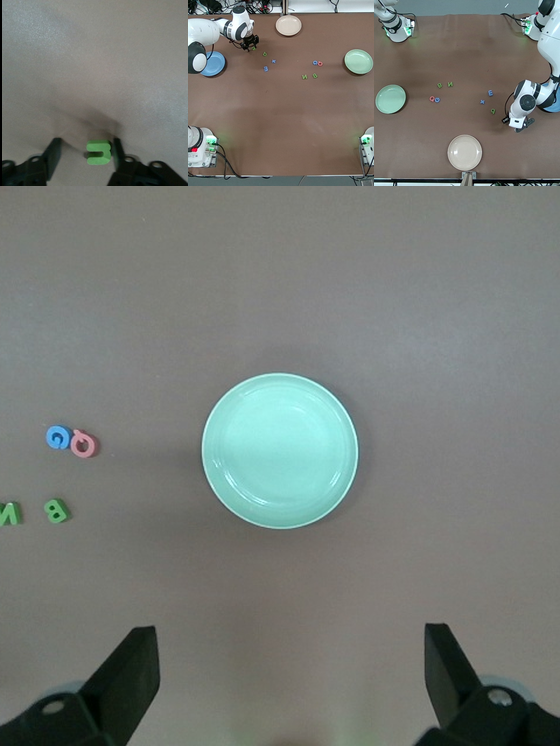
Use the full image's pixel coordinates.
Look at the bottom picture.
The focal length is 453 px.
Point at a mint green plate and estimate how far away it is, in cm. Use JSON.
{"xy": [280, 451], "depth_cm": 59.2}
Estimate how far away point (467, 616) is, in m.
0.619
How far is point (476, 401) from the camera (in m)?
0.571
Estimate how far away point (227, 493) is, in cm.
58.9
